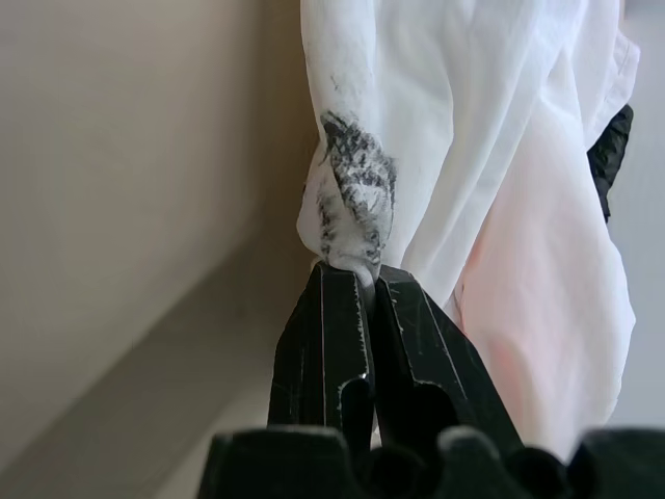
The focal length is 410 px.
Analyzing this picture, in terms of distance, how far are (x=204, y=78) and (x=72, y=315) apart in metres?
0.05

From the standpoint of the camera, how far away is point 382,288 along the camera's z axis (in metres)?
0.07

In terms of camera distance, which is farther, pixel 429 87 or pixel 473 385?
pixel 429 87

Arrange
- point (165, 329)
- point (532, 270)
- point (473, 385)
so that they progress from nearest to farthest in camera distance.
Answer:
point (473, 385)
point (165, 329)
point (532, 270)

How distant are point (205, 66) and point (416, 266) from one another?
0.07 metres

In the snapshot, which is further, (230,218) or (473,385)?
(230,218)

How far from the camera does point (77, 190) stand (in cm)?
6.8

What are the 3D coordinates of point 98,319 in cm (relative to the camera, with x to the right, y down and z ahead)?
(-4.3, 1.3, 7.6)

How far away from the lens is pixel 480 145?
0.11 metres

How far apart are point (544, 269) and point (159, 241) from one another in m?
0.14

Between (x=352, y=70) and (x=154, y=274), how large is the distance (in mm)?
54

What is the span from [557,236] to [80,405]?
15.8 cm

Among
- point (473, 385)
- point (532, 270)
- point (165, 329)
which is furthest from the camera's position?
point (532, 270)

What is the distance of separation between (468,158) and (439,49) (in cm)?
2.9

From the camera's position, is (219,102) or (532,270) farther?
(532,270)

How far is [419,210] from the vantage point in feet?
0.32

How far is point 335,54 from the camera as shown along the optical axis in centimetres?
7.1

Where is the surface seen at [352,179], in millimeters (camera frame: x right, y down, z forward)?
(5, -12, 74)

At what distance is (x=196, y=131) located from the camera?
0.08 metres

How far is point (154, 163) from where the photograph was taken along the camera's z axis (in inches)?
2.98

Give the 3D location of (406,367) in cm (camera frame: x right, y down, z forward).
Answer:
(1.2, 1.8, 6.2)

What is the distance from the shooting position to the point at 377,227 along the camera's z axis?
0.08 meters

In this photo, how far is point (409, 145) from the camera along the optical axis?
0.09 metres
